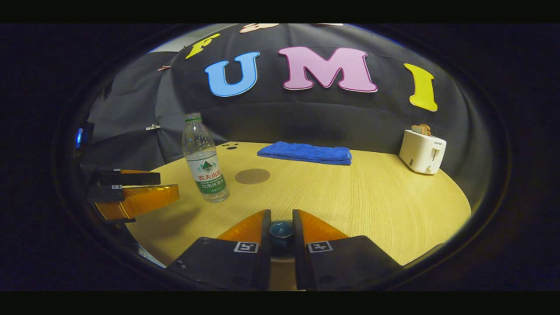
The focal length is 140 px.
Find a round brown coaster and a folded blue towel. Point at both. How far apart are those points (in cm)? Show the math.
Round brown coaster: at (253, 176), depth ≈ 41.6 cm
Folded blue towel: at (306, 153), depth ≈ 53.0 cm
Gap across the image ≈ 20.1 cm
Depth gap = 53.0 - 41.6 = 11.4 cm
Straight-line distance = √(gap across the image² + depth gap²) = √(20.1² + 11.4²) = 23.1 cm
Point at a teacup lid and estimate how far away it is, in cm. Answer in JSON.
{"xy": [281, 230], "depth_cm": 10.5}
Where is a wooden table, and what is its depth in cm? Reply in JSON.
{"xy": [372, 197], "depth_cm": 27.7}
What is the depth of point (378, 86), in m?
0.390
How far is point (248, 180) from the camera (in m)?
0.394
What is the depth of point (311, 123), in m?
0.588
